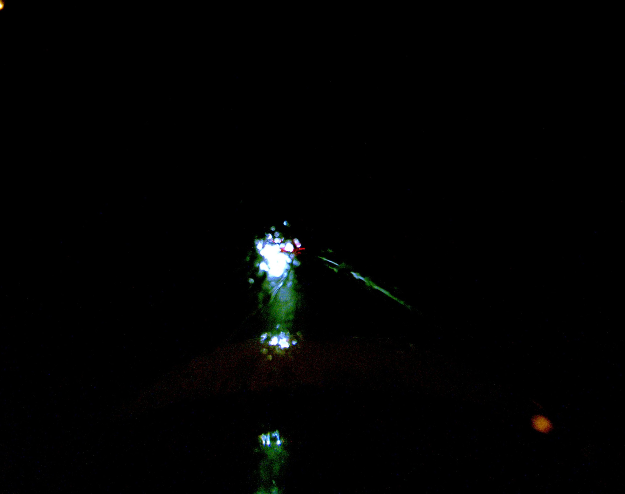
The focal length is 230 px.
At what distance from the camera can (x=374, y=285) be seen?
8.99 m

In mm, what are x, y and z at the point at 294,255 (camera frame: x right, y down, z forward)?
(-4726, 2110, 49656)

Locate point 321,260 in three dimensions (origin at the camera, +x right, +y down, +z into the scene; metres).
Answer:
(0.59, 1.71, 27.94)

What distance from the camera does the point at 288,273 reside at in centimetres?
1398

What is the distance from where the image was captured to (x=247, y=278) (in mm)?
12142

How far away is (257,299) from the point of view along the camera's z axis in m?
6.88

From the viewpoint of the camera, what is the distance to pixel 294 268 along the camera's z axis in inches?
702

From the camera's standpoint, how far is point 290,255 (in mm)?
49705

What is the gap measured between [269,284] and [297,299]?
3.38 meters

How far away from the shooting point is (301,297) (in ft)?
24.6

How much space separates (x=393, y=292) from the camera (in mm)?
7341

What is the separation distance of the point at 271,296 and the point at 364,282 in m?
4.40

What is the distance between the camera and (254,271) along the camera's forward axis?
15170mm

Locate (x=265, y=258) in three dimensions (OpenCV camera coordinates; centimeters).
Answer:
(-718, 184, 3272)
